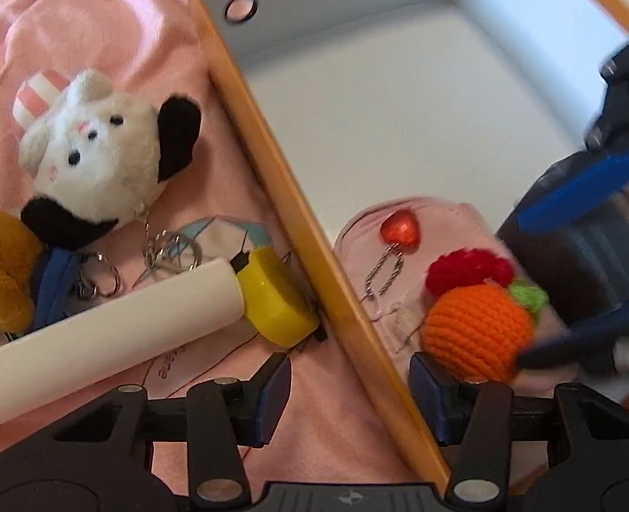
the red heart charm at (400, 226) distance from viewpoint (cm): 21
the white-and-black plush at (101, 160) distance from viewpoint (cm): 18
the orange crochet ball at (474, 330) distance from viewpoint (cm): 17
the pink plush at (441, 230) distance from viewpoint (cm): 21
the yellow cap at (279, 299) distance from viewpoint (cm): 20
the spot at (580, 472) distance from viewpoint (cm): 6
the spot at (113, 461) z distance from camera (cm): 6
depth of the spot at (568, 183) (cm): 15
